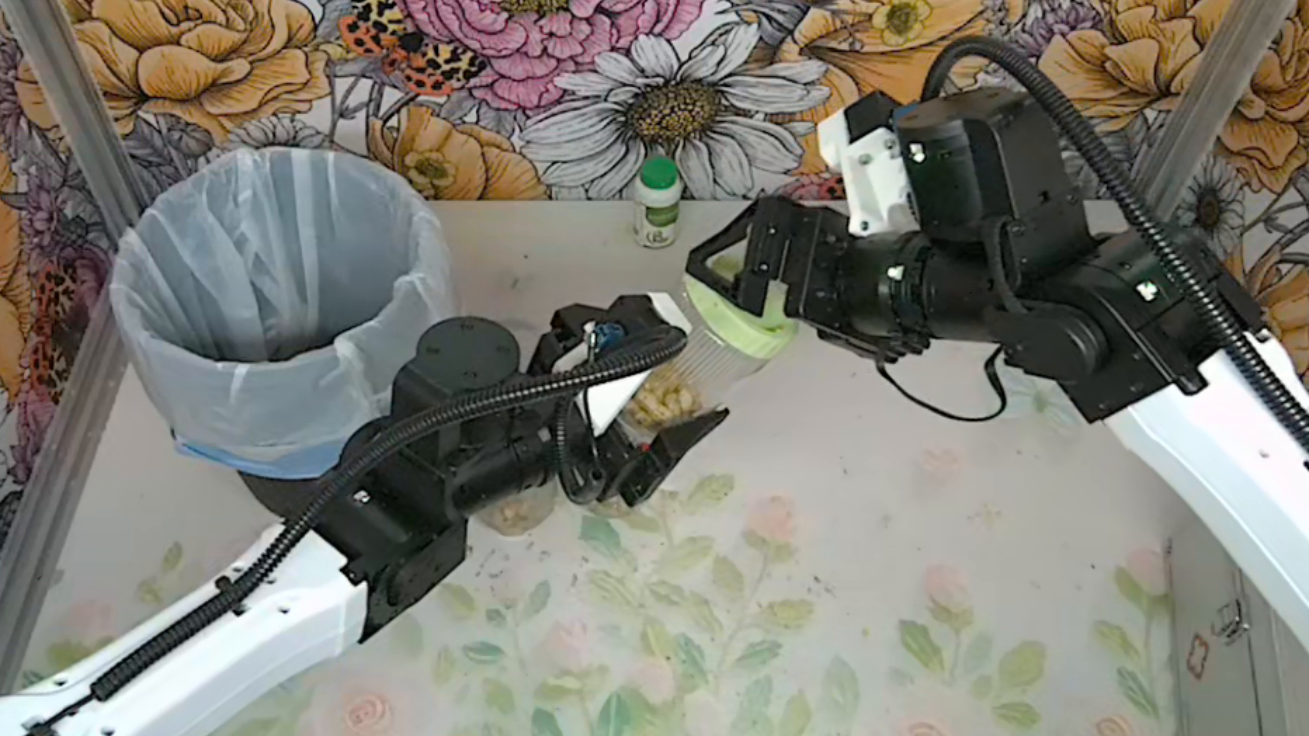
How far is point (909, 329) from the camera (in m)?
0.567
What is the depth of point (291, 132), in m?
1.190
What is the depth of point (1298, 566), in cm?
43.3
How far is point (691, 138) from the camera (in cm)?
120.7
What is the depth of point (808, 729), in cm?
86.5
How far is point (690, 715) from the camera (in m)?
0.874
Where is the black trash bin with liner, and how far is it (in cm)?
(250, 276), 93.3 cm
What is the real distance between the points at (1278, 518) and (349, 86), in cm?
94.9
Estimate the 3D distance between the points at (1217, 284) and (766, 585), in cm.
56.2
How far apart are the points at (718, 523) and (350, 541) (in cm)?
49.8
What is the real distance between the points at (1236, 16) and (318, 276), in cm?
93.6
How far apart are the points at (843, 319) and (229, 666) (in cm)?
36.2
